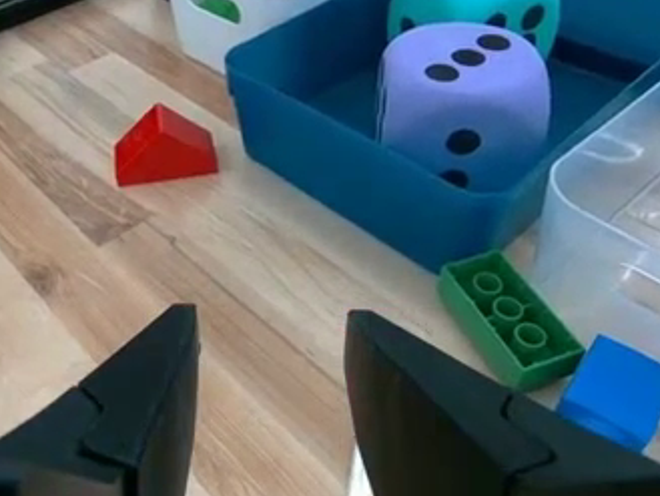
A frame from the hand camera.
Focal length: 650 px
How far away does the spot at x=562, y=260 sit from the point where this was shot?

Around 0.304m

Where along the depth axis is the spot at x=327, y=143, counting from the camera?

Around 0.350m

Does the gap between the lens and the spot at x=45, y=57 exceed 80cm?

Nope

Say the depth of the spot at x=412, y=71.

Around 0.346m

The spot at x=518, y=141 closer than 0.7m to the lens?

Yep

